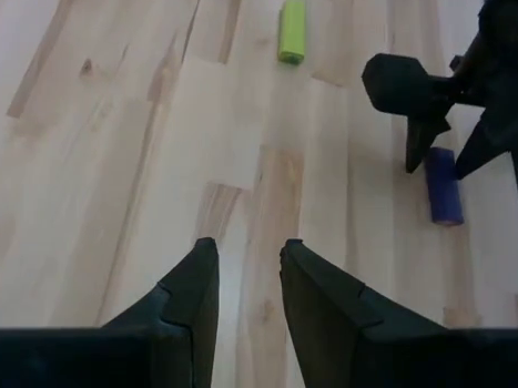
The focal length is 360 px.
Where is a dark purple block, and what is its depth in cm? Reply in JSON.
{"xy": [443, 186], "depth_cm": 33.7}
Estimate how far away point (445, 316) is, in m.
0.30
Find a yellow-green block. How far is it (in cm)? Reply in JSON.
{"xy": [293, 17], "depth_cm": 38.2}
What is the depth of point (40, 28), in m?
0.34
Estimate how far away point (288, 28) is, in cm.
37.6
